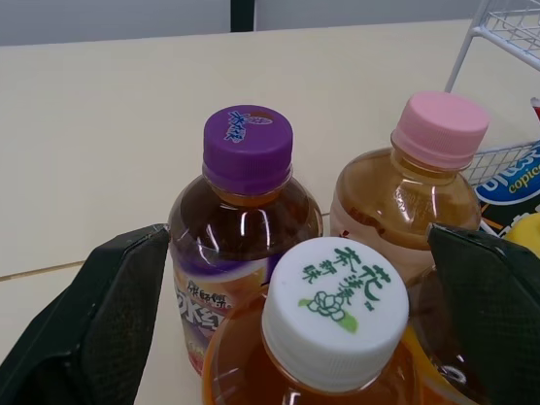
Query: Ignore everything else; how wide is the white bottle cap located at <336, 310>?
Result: roughly 26 millimeters
